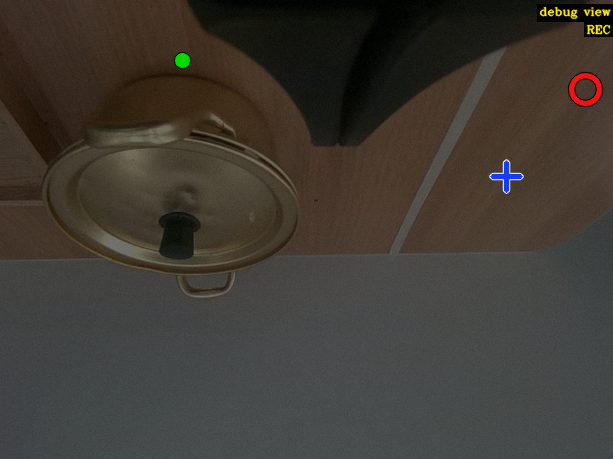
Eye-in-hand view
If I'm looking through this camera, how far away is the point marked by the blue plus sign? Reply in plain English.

37.8 centimeters, roughly.

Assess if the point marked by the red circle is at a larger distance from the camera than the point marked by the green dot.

Yes

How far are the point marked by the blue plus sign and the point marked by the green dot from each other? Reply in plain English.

Estimated: 29.8 centimeters.

